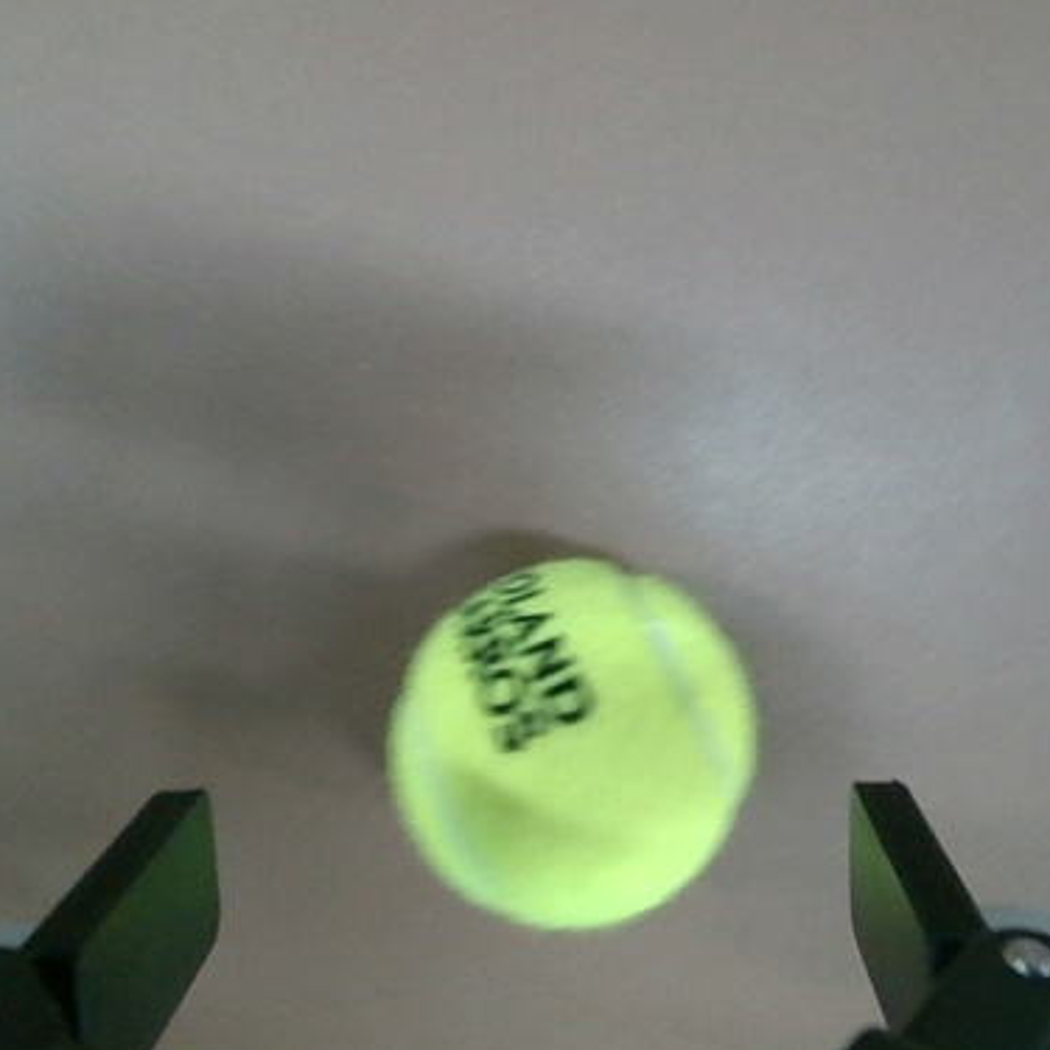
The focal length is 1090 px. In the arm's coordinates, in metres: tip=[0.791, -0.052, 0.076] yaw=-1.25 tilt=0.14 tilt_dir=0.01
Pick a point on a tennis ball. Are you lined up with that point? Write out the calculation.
Tennis ball: at (572, 732)
Going straight down, the gripper lands at: (536, 781)
Offset right in the image ~ 0.007 m
Offset up in the image ~ 0.007 m
Image right, in the arm's axes = (cos(yaw), sin(yaw)) = (cos(-1.25), sin(-1.25)) = (0.315, -0.949)
Image up, in the arm's axes = (-sin(yaw), cos(yaw)) = (0.949, 0.315)
Move = offset right * image right + offset up * image up = 0.007 * (0.315, -0.949) + 0.007 * (0.949, 0.315) = (0.009, -0.004) m
Target = tip + move = (0.791, -0.052) + (0.009, -0.004) = (0.800, -0.056) m
Length of the move = sqrt(0.009**2 + (-0.004)**2) = 0.010 m
Lined up (within 0.02 m)? 0.010 < 0.02, so yes
